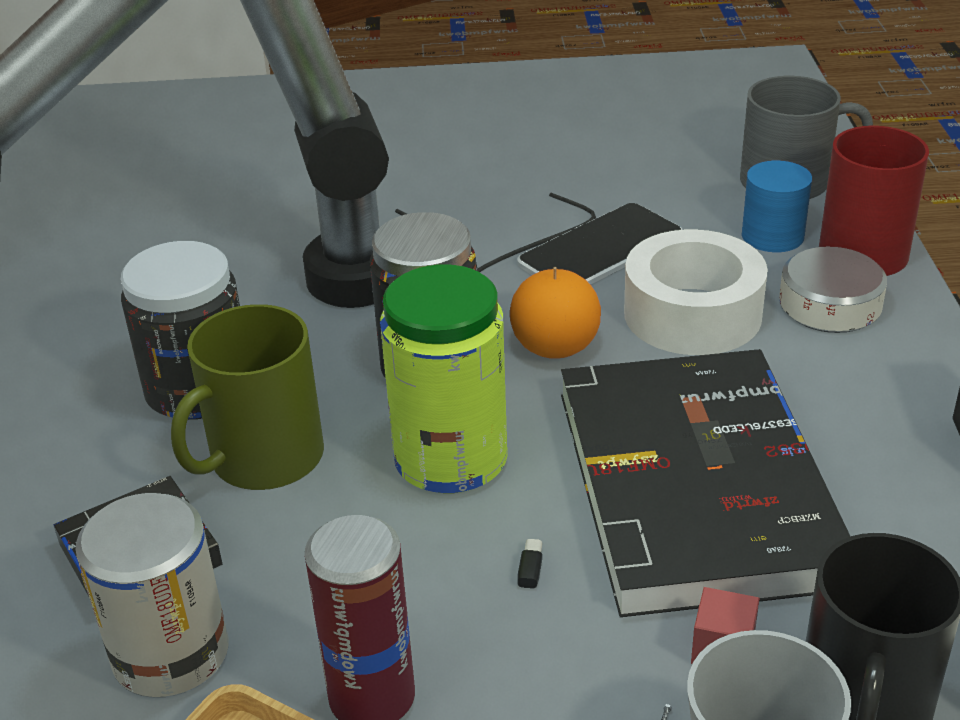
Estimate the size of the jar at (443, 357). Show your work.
Physical size ~ 16.2 cm
Edge pixels: (438, 265), (451, 492)
Size in pixels = sqrt((451 - 438)**2 + (492 - 265)**2) = 227 px
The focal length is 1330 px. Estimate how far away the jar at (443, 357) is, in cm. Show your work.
Distance = focal length * physical size / size in pixels = 1330 * 16.2 / 227 = 94.9 cm
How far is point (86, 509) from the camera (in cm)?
96.0
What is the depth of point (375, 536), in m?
0.738
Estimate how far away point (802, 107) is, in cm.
129.1
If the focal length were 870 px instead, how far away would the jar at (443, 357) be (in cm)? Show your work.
Distance = focal length * physical size / size in pixels = 870 * 16.2 / 227 = 62.1 cm
